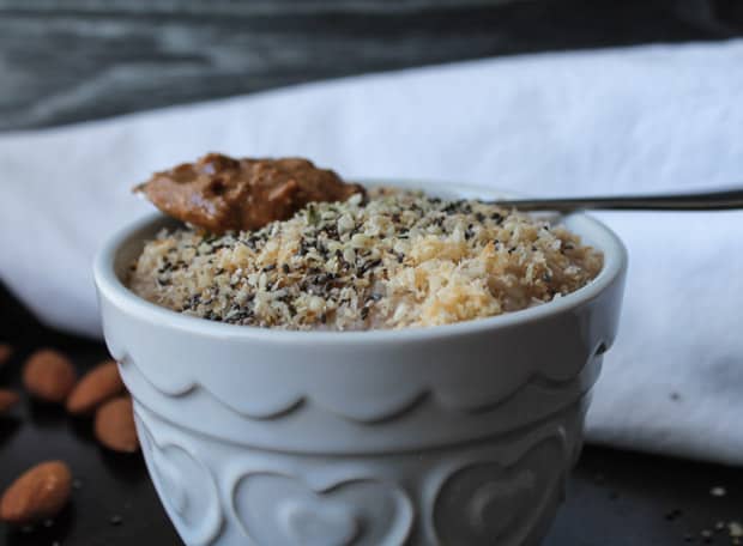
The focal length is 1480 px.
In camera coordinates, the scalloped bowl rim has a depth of 0.29 metres.
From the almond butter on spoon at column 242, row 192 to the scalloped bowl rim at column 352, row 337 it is 0.08 metres.
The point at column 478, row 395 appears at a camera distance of 0.29 metres.
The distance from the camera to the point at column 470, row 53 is 0.58 metres.
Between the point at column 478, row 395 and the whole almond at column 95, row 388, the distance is 0.17 metres.
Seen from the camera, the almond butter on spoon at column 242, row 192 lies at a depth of 0.35 metres.
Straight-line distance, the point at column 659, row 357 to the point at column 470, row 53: 0.20 metres.
